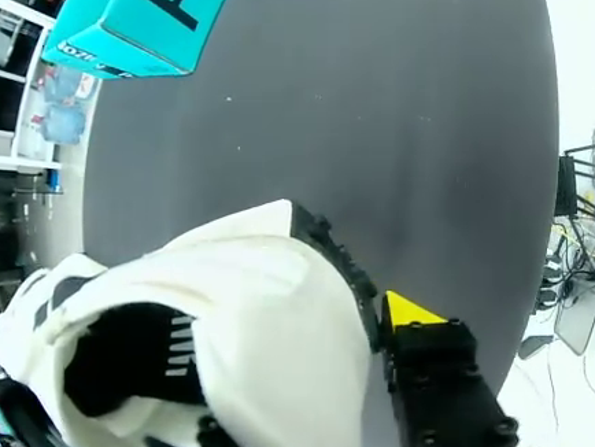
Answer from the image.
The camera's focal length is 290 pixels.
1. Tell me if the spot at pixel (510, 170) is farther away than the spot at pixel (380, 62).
No.
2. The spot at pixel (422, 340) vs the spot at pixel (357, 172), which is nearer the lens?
The spot at pixel (422, 340).
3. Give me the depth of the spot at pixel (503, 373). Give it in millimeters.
221 mm.
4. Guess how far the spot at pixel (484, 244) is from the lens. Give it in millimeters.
222 mm.
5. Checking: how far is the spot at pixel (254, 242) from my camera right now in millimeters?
101 mm.
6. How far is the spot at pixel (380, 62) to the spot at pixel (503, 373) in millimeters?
354 mm.
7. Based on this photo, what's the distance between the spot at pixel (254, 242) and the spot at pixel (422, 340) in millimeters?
64 mm.
